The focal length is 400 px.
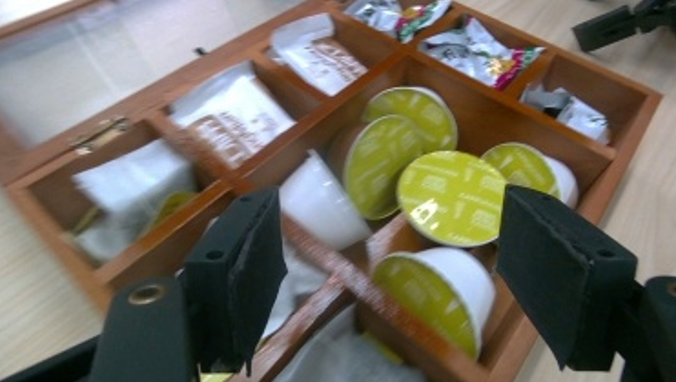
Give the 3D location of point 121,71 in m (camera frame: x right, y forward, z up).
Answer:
(-0.152, 0.282, 0.084)

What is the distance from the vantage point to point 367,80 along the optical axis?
20.7cm

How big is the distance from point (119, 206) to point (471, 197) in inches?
5.94

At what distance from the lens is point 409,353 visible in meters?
0.140

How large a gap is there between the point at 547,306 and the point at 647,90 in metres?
0.201

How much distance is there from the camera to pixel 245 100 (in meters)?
0.212

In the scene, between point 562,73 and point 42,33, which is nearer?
point 562,73

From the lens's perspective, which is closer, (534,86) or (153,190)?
(153,190)

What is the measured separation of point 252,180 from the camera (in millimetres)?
173

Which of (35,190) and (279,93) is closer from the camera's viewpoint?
(35,190)

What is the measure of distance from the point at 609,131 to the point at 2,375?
1.032 feet

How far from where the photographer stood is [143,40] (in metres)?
0.305

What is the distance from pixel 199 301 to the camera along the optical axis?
0.069 m

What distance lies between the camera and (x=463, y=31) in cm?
24.9

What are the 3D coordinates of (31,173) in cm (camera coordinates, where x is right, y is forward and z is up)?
(-13.0, 17.2, 0.7)

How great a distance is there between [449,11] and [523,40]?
0.050m

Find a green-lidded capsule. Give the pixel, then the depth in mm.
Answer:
(436, 290), 145 mm

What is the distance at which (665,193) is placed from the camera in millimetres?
230
